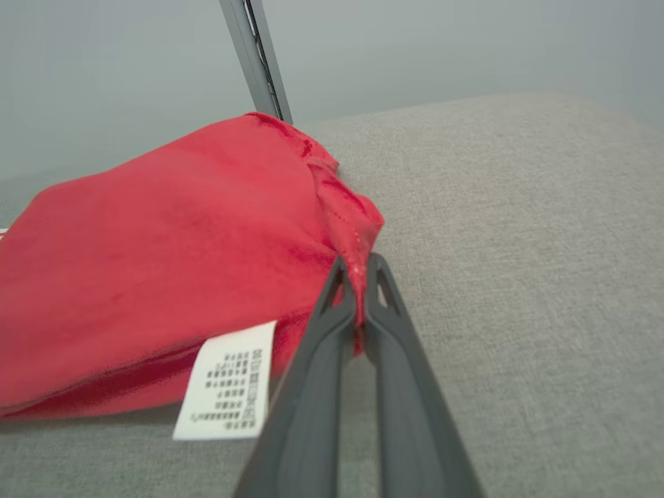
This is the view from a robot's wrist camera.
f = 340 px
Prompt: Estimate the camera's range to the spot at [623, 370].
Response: 5.0 inches

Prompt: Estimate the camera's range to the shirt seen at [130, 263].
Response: 6.8 inches

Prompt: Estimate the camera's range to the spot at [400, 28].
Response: 21.5 inches

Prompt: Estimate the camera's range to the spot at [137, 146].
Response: 28.0 inches

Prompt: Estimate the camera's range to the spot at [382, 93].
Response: 24.4 inches

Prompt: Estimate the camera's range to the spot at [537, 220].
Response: 7.7 inches

